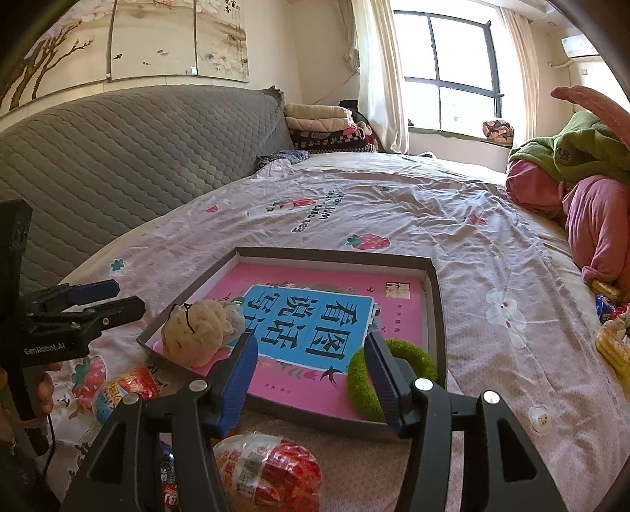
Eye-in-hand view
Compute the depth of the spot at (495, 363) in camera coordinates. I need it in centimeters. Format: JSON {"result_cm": 17.4}
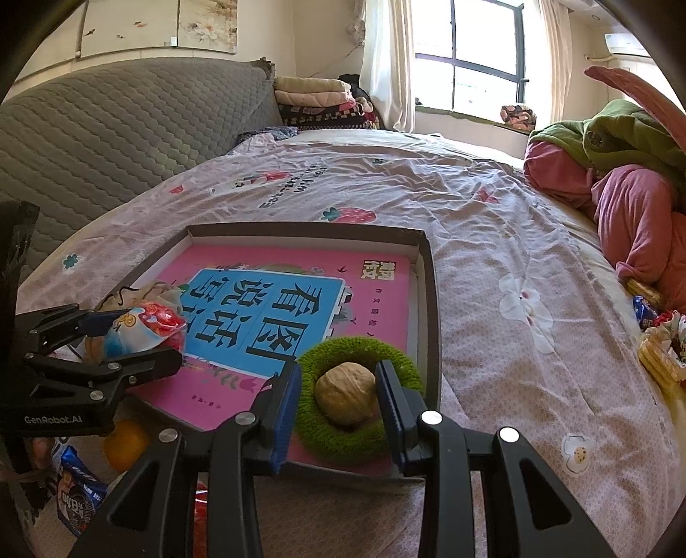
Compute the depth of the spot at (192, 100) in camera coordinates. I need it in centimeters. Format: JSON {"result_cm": 74.5}
